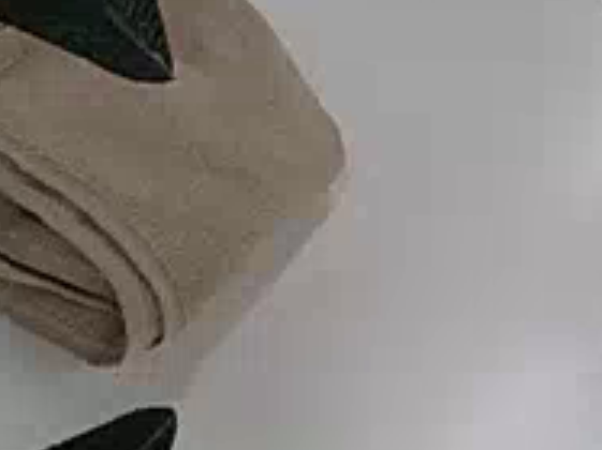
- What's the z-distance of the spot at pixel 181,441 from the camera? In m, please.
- ~0.338 m
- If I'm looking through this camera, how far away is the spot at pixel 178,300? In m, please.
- ~0.328 m
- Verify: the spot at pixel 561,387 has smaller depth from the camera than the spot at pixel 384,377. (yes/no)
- no
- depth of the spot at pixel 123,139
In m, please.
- ~0.344 m
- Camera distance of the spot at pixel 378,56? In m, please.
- ~0.503 m
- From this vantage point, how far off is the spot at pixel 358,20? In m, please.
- ~0.508 m
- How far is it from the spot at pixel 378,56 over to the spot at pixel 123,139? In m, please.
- ~0.224 m
